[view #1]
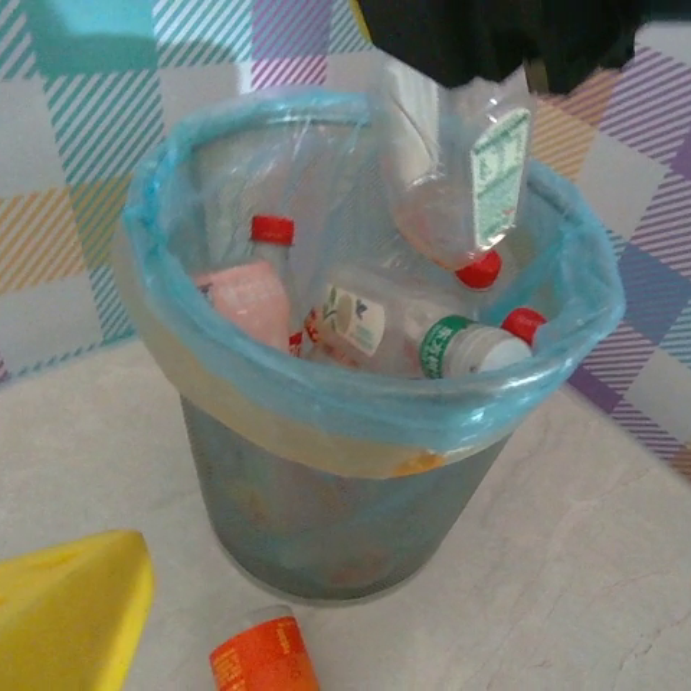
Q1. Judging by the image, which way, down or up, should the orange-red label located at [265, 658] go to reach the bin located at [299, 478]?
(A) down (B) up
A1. (B)

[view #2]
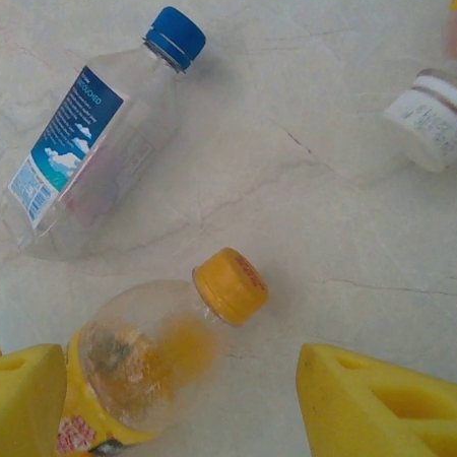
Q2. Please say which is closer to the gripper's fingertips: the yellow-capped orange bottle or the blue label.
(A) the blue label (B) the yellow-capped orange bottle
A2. (B)

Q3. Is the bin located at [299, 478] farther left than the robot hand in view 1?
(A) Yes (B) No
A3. (A)

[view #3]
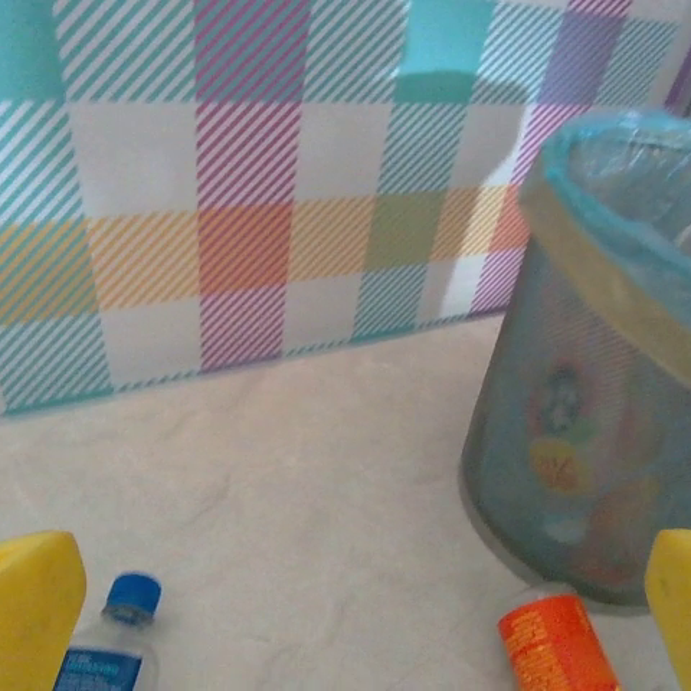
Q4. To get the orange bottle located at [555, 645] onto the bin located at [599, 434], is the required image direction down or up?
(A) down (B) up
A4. (B)

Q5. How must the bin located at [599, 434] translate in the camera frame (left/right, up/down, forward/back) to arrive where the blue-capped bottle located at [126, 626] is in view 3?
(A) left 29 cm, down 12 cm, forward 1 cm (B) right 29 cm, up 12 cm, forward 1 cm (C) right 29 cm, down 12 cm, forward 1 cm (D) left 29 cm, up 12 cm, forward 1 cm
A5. (A)

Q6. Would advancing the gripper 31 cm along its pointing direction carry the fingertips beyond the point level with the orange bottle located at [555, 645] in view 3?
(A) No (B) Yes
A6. (B)

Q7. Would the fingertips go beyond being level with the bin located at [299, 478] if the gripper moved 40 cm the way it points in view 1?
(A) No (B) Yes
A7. (B)

